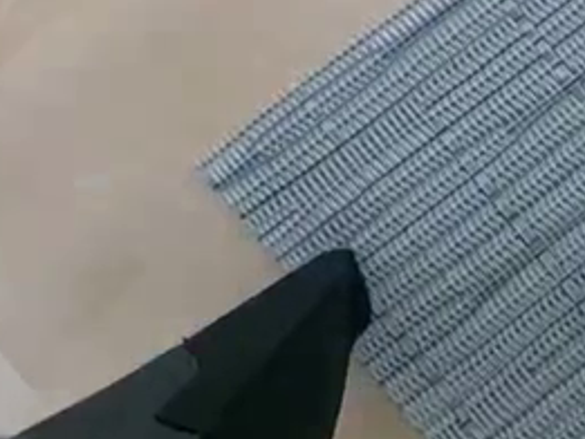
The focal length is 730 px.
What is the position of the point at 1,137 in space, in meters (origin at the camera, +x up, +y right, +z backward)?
(0.012, -0.040, -0.112)

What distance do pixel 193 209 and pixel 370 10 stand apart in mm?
38

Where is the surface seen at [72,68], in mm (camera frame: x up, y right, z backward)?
(22, -30, -109)

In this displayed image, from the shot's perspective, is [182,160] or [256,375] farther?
[182,160]

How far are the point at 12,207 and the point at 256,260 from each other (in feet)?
0.116

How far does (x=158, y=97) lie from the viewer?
10.7cm

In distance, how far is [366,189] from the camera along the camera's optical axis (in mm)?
103

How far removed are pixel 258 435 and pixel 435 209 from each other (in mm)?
44

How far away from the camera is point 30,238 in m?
0.112

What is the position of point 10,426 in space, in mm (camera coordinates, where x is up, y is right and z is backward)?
(-29, -39, -115)

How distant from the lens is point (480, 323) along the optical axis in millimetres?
101

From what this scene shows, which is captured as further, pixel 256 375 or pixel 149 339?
pixel 149 339

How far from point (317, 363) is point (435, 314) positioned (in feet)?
0.073

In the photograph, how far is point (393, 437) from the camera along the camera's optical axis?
0.344 ft

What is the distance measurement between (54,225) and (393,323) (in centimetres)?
5.0

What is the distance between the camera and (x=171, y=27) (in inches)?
4.18

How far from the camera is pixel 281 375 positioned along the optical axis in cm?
7.6

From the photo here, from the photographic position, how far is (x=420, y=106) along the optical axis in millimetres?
101

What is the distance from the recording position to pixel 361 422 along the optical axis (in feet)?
0.346

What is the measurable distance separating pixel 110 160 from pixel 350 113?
35 millimetres

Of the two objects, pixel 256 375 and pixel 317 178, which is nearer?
pixel 256 375
